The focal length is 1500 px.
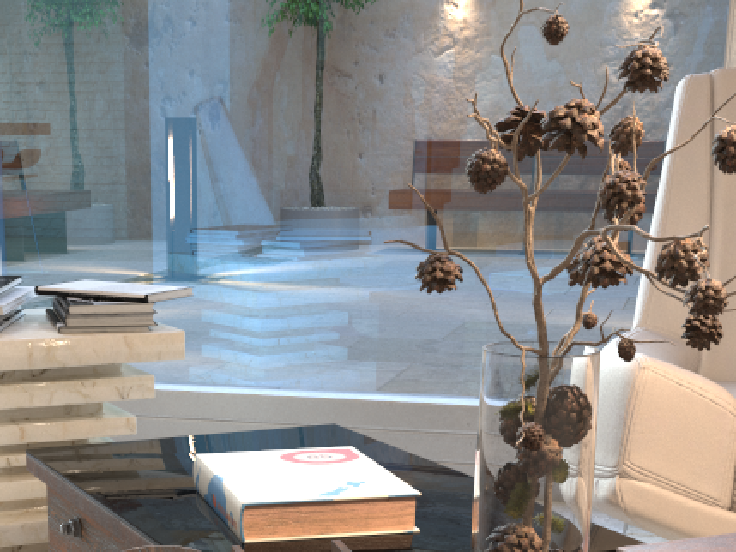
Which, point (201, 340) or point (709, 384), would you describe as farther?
point (201, 340)

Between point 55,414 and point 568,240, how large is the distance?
1376 mm

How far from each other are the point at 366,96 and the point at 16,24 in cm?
93

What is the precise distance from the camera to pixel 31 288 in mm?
3167

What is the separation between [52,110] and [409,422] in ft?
4.00

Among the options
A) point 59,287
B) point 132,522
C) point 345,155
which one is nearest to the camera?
point 132,522

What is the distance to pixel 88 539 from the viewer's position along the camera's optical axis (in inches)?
92.5

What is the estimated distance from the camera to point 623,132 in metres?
1.50

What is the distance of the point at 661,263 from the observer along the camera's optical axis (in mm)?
1269

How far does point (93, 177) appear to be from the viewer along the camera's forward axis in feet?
13.0

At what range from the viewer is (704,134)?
3.14m

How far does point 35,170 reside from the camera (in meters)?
4.00

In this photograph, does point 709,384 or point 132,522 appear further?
point 709,384

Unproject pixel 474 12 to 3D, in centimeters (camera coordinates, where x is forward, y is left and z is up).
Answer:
(373, -24, 59)

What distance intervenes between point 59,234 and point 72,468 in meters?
1.68

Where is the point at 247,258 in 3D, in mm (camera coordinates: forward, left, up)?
(3900, 306, 43)

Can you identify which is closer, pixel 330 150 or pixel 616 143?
pixel 616 143

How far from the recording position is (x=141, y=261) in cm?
396

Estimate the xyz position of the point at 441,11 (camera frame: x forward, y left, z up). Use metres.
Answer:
(3.75, -0.17, 0.60)

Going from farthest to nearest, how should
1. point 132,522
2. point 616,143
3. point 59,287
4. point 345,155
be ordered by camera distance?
point 345,155 → point 59,287 → point 132,522 → point 616,143

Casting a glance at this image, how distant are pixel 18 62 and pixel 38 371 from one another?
1315mm

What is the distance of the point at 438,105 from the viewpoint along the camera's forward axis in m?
3.77

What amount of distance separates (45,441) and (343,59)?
1343 millimetres
